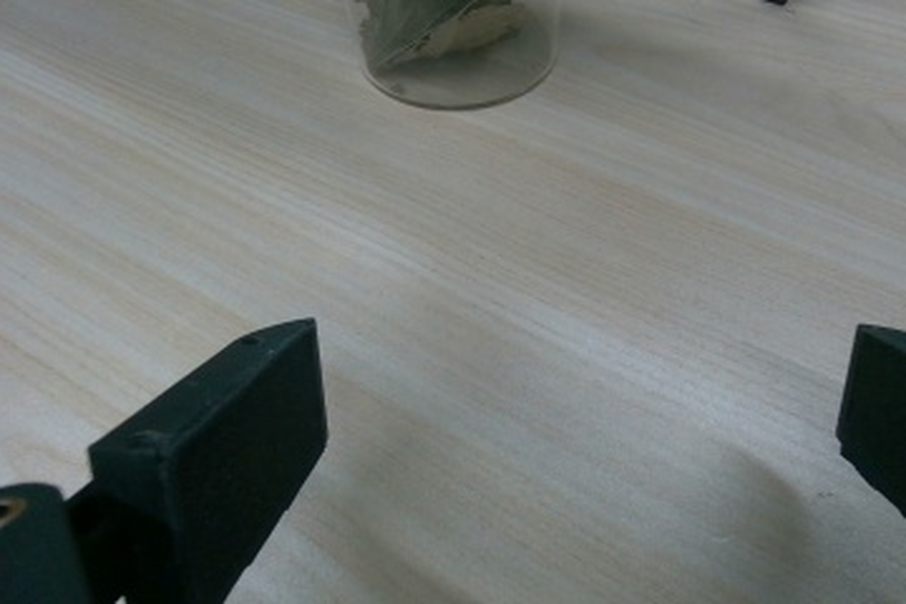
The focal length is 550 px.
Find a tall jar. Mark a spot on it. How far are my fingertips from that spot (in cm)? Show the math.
Where the fingertips would meet: at (573, 333), depth ≈ 11.2 cm
Tall jar: at (459, 54), depth ≈ 15.4 cm
Ahead = object depth - fingertip depth = 15.4 - 11.2 = 4.2 cm
Right of the fingertips ≈ -2.9 cm
Down from the fingertips ≈ -7.6 cm
Total distance = sqrt(ahead^2 + right^2 + down^2) = sqrt(4.2^2 + (-2.9)^2 + (-7.6)^2) = 9.2 cm
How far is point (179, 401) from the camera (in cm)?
6.0
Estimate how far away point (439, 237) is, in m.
0.138
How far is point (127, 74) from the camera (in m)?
0.171
